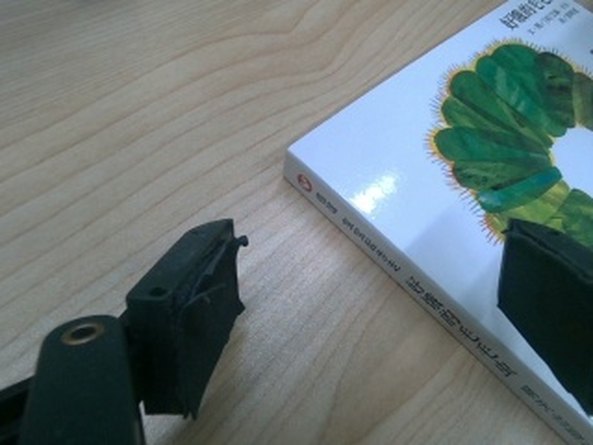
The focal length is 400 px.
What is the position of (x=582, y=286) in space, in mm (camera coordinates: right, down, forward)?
(49, 11, 65)

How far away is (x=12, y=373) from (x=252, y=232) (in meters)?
0.071

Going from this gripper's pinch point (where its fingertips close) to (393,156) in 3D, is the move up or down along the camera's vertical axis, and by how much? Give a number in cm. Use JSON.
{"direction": "up", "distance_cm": 2.9}

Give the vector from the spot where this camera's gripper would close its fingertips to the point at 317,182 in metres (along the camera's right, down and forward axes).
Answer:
(-0.011, -0.020, 0.013)

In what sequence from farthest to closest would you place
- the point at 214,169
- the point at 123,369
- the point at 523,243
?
the point at 214,169
the point at 523,243
the point at 123,369

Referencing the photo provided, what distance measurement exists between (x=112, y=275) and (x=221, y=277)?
2.02 inches

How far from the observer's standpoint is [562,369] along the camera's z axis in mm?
71

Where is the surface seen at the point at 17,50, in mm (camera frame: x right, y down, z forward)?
(-100, -62, 152)

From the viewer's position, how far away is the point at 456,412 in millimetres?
111

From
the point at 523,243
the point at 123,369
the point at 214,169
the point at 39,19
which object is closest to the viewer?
the point at 123,369

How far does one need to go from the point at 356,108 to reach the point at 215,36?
0.236 feet

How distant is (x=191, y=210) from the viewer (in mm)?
131

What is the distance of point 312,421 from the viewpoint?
107 millimetres

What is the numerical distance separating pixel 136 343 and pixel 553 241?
3.12 inches

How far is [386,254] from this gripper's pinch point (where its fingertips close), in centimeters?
1.2

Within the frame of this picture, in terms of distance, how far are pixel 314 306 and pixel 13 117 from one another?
11.7cm

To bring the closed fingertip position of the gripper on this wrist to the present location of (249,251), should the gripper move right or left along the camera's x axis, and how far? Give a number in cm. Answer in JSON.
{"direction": "left", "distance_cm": 3.3}

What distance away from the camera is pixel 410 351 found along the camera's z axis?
0.118m

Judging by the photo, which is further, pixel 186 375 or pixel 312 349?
pixel 312 349

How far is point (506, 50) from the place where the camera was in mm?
163

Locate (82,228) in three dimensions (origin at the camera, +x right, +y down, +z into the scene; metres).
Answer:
(-0.064, 0.002, 0.125)

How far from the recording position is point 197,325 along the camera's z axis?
73 millimetres

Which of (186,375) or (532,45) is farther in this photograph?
(532,45)

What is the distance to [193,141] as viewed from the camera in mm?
143

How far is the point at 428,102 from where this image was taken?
14.3 cm

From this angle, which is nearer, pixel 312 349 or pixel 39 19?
pixel 312 349
